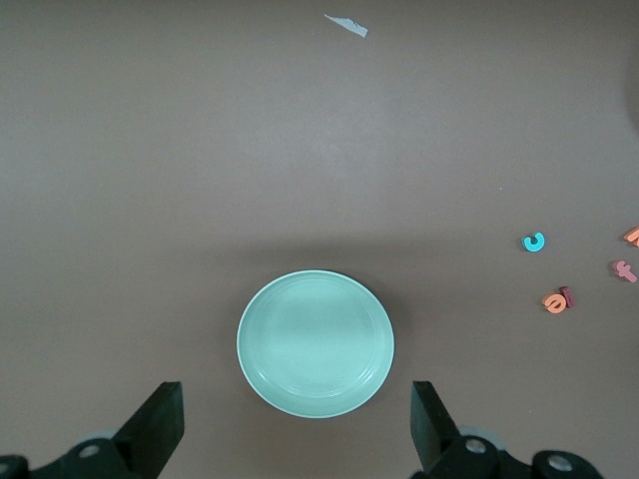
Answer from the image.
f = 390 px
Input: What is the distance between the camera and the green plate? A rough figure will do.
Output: Maybe 20 inches.
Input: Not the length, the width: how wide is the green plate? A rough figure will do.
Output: Something like 8 inches.
